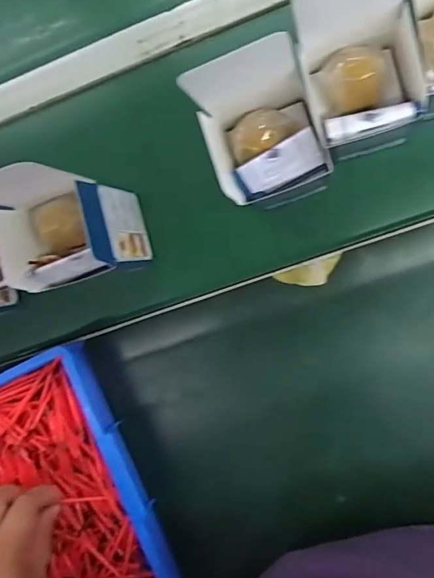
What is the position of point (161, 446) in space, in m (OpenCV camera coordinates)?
(-0.054, 0.164, 0.539)

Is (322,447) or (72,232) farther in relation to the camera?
(322,447)

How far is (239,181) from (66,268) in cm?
19.1

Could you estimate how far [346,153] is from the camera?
0.442 m

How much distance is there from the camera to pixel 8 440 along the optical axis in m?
0.529

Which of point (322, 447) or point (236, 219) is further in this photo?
point (236, 219)

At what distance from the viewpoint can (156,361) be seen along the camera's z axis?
0.534 metres

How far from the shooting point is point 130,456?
529 mm

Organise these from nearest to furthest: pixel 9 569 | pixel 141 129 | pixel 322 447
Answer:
pixel 9 569 → pixel 322 447 → pixel 141 129

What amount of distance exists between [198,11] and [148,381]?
0.397 metres

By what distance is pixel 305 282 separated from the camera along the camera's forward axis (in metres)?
0.483

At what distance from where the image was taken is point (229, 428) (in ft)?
1.754

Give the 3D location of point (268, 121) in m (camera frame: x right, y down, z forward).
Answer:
(0.045, -0.141, 0.386)

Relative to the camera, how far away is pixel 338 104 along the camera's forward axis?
387mm

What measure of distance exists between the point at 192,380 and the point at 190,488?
0.111 meters

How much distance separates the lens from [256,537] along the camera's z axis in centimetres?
52.4

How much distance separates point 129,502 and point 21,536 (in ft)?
0.333

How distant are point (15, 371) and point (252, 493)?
0.278 metres

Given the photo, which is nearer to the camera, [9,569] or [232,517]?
[9,569]

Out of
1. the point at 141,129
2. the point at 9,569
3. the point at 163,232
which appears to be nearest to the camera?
the point at 9,569

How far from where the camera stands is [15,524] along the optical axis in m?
0.460

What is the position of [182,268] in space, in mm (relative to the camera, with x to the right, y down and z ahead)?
(-67, -50, 1060)

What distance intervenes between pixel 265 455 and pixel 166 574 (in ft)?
0.490
